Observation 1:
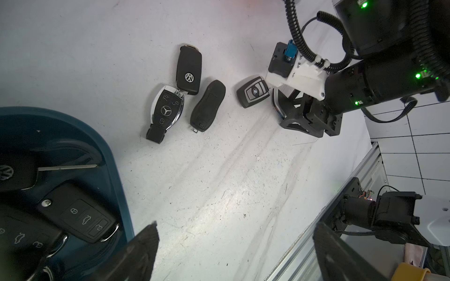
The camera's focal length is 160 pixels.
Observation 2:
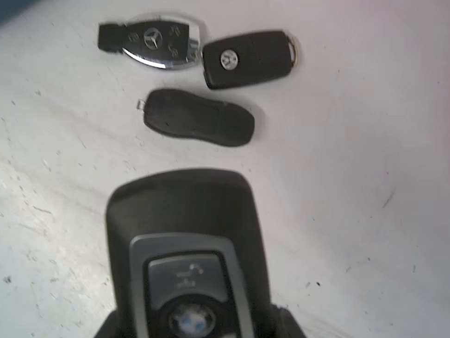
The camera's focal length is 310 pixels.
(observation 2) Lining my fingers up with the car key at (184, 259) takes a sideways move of 4 millimeters to the left.
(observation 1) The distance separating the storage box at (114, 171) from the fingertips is 110 millimeters.
